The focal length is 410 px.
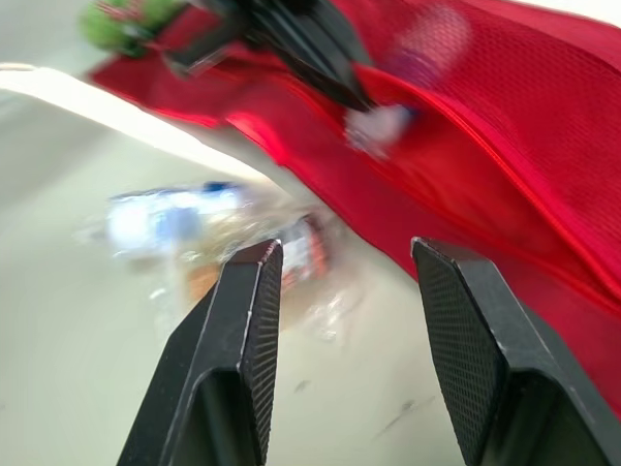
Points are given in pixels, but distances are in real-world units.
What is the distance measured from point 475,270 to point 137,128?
0.780 ft

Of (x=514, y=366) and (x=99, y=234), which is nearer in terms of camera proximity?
(x=514, y=366)

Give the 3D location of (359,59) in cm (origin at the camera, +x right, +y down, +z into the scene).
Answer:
(2.2, -8.0, 18.5)

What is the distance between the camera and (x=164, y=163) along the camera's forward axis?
231 millimetres

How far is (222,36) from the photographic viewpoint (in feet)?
0.656

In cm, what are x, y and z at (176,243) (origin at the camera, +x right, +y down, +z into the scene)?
(-6.4, 0.5, 19.1)

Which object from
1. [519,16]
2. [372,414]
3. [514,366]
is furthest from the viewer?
[519,16]

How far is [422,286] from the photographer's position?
103mm

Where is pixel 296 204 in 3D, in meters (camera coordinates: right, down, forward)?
(-0.007, -0.015, 0.203)

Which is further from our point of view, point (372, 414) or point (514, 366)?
point (372, 414)

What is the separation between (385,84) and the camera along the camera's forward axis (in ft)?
0.587

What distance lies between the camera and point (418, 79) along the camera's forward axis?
0.195m

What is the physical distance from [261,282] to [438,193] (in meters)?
0.126

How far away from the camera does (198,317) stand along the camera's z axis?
67 mm

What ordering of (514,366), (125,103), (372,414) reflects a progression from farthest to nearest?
(125,103) → (372,414) → (514,366)

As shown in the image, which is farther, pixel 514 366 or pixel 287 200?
pixel 287 200

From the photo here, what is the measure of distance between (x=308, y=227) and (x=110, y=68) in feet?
0.718

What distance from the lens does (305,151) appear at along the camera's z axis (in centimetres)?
20.8

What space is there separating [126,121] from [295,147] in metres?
0.124

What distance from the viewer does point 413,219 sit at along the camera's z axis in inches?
7.13

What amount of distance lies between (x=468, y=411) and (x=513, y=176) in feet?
0.376

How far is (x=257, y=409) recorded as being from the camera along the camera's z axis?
66mm
